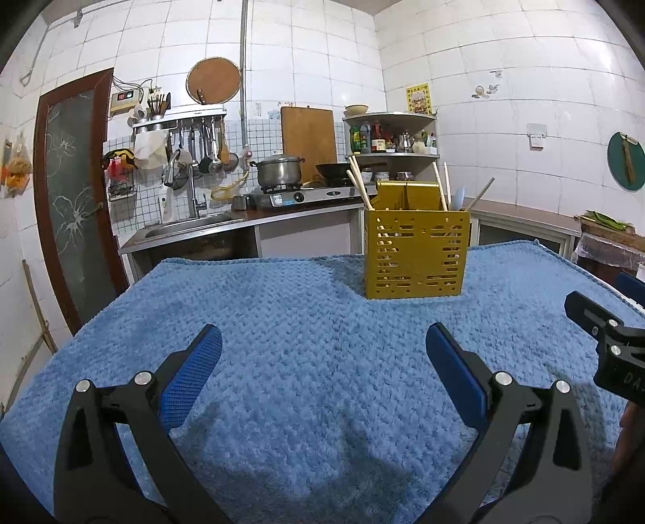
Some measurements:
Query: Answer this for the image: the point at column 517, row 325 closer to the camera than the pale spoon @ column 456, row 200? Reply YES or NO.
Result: YES
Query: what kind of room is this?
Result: It's a kitchen with white tiled walls and a stove along the back counter.
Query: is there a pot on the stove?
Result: Yes, a metal one with a lid.
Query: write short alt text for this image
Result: Robot grippers reach over a blue-covered table with a yellow utensil holder on it.
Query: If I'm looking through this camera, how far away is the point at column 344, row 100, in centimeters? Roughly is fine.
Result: Somewhere near 174 cm.
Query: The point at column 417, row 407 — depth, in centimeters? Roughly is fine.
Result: I'd say 17 cm.
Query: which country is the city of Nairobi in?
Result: Kenya
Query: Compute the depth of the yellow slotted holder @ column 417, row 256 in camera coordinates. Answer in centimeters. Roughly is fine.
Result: Roughly 33 cm from the viewpoint.
